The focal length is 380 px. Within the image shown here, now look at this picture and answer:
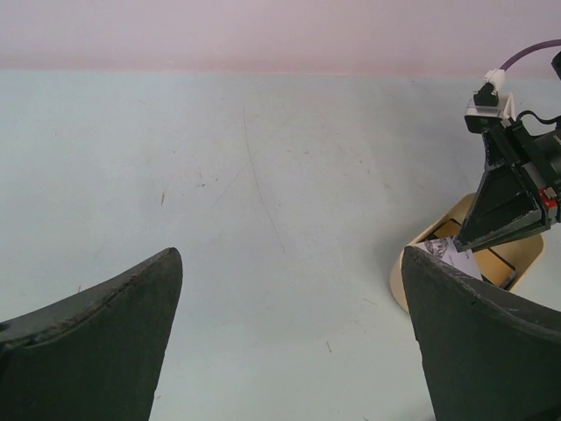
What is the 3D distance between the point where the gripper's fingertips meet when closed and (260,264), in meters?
0.257

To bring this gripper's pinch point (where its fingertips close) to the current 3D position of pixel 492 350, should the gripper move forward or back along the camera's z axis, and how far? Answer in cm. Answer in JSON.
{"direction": "back", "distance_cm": 6.9}

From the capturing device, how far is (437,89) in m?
0.666

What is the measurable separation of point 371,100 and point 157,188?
0.375m

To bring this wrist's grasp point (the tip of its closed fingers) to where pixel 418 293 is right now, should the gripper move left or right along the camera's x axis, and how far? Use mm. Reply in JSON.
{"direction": "right", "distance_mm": 44}

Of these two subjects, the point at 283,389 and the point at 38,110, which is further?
the point at 38,110

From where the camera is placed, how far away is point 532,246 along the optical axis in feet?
1.349

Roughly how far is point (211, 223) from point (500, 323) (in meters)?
0.375

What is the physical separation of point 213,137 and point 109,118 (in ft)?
0.475

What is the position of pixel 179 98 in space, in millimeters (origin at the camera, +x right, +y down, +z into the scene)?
(-150, -167, 568)

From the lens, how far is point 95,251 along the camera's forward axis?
1.292ft

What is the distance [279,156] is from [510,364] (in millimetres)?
453

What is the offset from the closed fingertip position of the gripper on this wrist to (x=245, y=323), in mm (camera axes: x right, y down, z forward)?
(-37, 89, 211)

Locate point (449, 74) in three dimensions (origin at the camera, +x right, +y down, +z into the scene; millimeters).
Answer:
(323, -259, 703)

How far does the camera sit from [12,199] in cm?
42.5

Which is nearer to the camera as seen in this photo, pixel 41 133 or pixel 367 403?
pixel 367 403

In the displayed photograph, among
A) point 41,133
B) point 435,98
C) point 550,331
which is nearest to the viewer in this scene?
point 550,331

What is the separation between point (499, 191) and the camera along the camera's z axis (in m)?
0.344

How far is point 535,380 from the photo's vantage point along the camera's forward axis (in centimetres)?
6.6

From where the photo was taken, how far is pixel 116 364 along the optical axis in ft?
0.316

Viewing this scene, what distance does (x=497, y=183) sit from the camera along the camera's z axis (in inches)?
13.64

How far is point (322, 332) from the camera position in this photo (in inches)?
14.19

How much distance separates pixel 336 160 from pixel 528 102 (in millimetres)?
432

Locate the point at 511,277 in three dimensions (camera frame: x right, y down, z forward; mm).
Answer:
(252, 73, 397)

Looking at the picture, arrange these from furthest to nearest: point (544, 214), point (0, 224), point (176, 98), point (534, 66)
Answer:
point (534, 66), point (176, 98), point (0, 224), point (544, 214)

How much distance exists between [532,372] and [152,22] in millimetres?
616

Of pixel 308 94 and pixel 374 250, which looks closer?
pixel 374 250
